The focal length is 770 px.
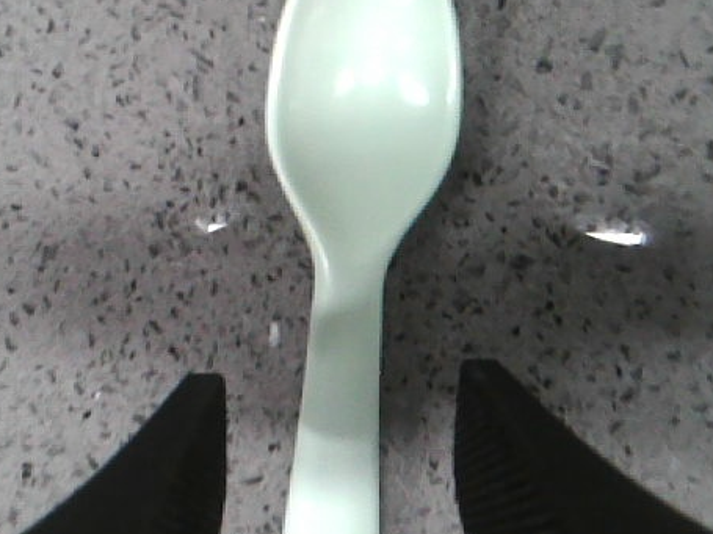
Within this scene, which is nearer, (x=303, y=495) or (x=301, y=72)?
(x=301, y=72)

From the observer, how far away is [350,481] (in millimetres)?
156

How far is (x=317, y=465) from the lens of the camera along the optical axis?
15.4cm

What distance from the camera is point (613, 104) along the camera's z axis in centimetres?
14.3

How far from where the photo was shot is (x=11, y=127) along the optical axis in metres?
0.152

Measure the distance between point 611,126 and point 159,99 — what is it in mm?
86

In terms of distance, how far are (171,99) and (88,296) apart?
0.044m

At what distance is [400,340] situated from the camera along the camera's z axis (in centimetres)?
15.7

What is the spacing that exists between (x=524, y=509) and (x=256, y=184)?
3.26 inches

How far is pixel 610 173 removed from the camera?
14.6 centimetres

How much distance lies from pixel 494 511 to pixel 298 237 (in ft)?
0.220

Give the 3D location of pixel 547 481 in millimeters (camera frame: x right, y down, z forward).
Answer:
(21, 23, 87)

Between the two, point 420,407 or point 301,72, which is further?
point 420,407

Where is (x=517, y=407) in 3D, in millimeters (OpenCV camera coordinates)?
(21, 19, 105)

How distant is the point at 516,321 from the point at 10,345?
104 mm

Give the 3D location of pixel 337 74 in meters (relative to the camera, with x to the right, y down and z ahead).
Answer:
(-0.003, -0.034, 0.134)

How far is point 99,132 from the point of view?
15.1 cm

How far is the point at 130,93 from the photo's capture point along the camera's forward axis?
14.9 centimetres

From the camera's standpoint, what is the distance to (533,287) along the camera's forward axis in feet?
0.500

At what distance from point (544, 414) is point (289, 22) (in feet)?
0.255
